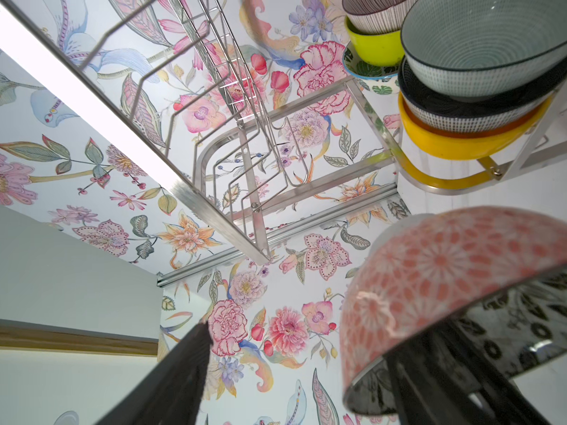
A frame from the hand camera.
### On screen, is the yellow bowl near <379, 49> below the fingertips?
No

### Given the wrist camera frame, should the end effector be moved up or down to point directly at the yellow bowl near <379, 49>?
Up

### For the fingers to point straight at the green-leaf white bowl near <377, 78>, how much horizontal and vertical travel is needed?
Right 3.9 inches, up 3.2 inches

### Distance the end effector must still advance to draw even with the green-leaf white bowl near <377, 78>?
Approx. 9.4 inches

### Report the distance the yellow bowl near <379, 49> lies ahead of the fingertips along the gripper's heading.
Approx. 9.3 inches

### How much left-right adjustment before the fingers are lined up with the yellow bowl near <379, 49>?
Right 3.8 inches

